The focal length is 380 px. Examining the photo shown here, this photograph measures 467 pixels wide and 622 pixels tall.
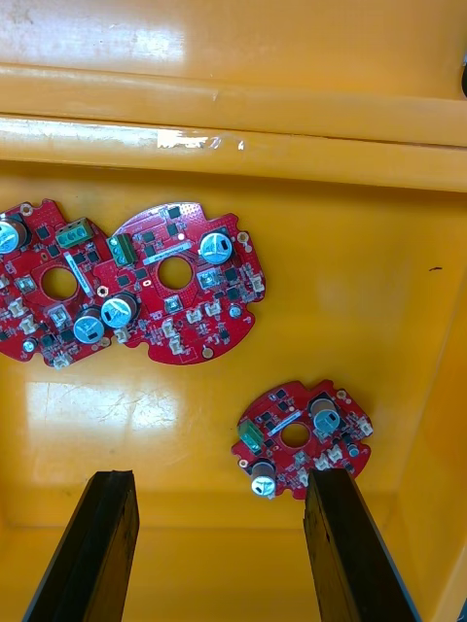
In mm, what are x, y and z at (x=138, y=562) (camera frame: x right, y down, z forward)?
(-62, 188, 272)

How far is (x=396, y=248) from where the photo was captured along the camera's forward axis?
8.67 inches

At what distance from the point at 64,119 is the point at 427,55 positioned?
173 millimetres

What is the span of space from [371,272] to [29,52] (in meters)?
0.210

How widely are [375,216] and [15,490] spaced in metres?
0.309

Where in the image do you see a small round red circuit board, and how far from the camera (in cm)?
(303, 437), 26.1 cm

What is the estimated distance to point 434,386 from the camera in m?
0.254

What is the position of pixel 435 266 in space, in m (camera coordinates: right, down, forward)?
(0.125, -0.021, 0.225)

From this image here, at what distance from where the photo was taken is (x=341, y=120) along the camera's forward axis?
13.5 cm

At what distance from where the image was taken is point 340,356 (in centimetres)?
24.5

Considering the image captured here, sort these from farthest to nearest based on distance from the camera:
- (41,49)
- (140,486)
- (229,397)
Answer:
(140,486) > (229,397) > (41,49)

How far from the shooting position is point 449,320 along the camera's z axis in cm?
23.8

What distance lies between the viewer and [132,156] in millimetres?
138

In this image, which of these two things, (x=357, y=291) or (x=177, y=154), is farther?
(x=357, y=291)

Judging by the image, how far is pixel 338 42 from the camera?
18.2cm

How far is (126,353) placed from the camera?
0.783 ft

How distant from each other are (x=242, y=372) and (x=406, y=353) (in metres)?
0.106

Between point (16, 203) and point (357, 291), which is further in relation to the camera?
point (357, 291)
